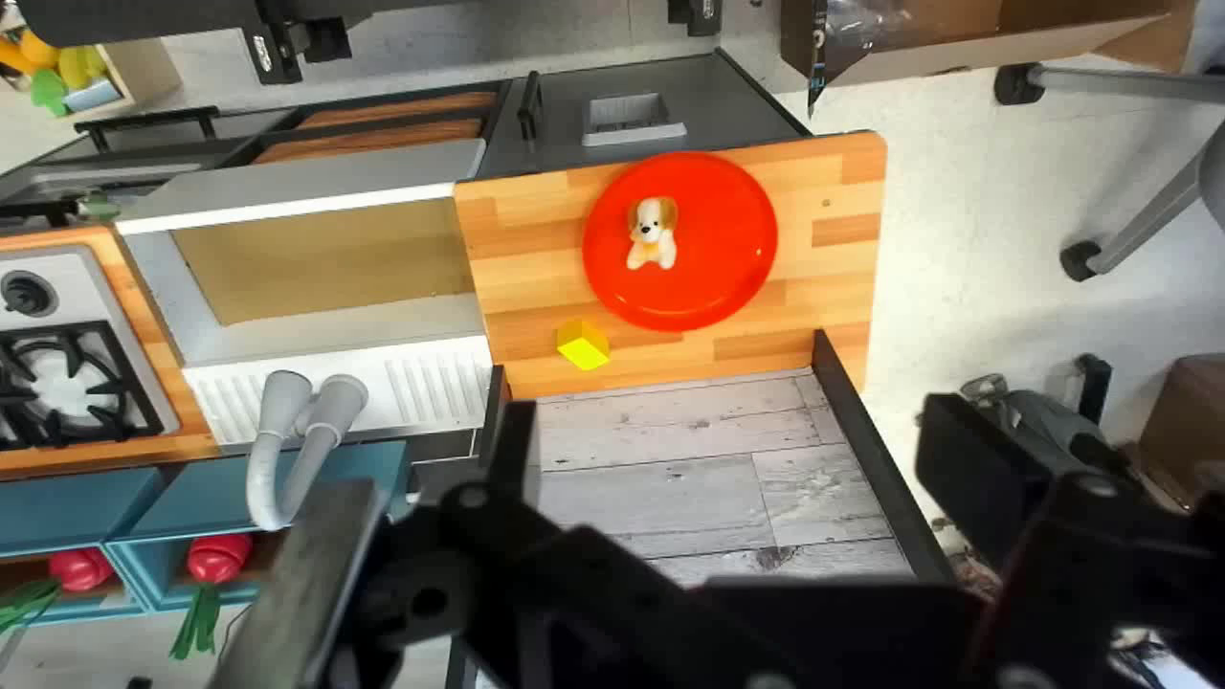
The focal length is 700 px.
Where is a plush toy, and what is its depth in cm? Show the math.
Position in the image: (653, 218)
Edges: (652, 261), (653, 197)
Span in the image = √((653 − 652)² + (261 − 197)²) = 64 px
True span ≈ 5.6 cm
Depth = focal length × true span ÷ span in the image = 700 × 5.6 ÷ 64 = 61.2 cm
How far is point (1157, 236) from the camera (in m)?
1.312
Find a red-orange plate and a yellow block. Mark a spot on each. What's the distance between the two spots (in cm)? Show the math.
Red-orange plate: at (682, 298), depth ≈ 68.2 cm
Yellow block: at (580, 341), depth ≈ 70.1 cm
Gap across the image ≈ 10.9 cm
Depth gap = 70.1 − 68.2 = 1.9 cm
Distance = √(gap across the image² + depth gap²) = √(10.9² + 1.9²) = 11.1 cm
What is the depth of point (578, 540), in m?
0.096
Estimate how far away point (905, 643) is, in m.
0.087
